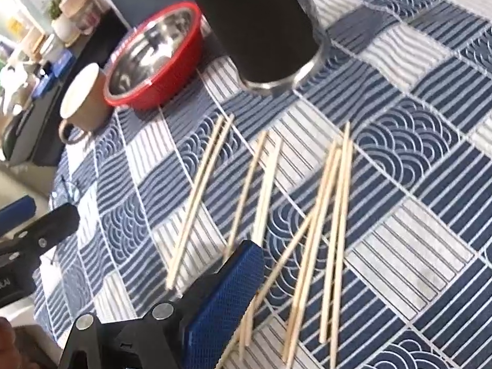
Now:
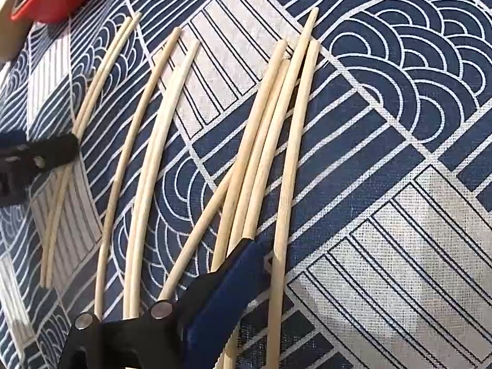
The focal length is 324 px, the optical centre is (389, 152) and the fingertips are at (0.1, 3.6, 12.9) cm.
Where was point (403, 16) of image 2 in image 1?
[393, 122]
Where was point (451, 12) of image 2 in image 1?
[418, 118]
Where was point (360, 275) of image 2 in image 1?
[379, 249]
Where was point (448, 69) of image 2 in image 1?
[416, 150]
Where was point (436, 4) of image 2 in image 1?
[410, 114]
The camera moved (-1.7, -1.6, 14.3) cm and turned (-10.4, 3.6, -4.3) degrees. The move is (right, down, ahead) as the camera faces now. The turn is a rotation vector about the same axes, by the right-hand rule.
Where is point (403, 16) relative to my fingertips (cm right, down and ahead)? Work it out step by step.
Match in image 1: (393, 122)
Lens distortion: too large to triangulate
Depth by eye ≈ 14.5 cm
Right of the camera ≈ 0.7 cm
Down from the camera ≈ -6.5 cm
Offset = (right, down, depth) - fingertips = (0.7, -6.5, 14.5) - (0.1, 3.6, 12.9) = (0.6, -10.1, 1.6) cm
Between the fingers? no
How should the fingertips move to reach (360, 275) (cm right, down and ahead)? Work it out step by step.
Match in image 1: (379, 249)
Lens distortion: small
Without the rotation = (379, 249) rotated by (10.4, -3.6, 4.3) degrees = (354, 186)
Shift in y = 186 - 275 = -89 px
Pixels from centre = 186 - 152 = 34 px
Depth = (focal length · move down - pixels from centre · move ahead) / shift = (324 · (-1.6) - 34 · 14.3) / (-89) = (-518.4 - 486.2) / (-89) = -1004.6 / (-89) = 11.3 cm
Right of the camera ≈ -1.0 cm
Down from the camera ≈ 4.5 cm
Offset = (right, down, depth) - fingertips = (-1.0, 4.5, 11.3) - (0.1, 3.6, 12.9) = (-1.1, 0.9, -1.6) cm
Between the fingers? yes
